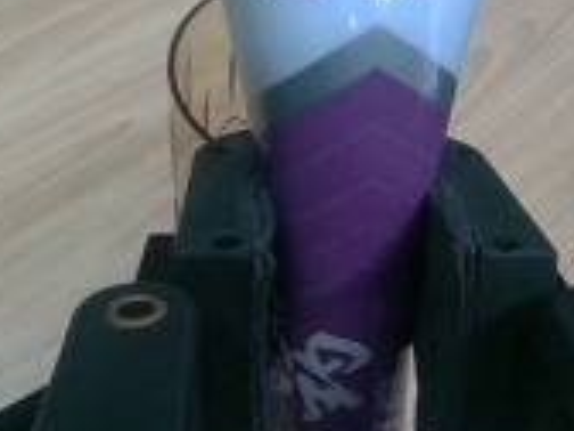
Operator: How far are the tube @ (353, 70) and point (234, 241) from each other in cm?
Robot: 2 centimeters
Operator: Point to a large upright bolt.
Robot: I can't tell, because I don't see any large upright bolt.
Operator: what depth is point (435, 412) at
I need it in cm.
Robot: 9 centimeters
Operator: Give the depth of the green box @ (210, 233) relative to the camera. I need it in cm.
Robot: This photo doesn't show any green box.
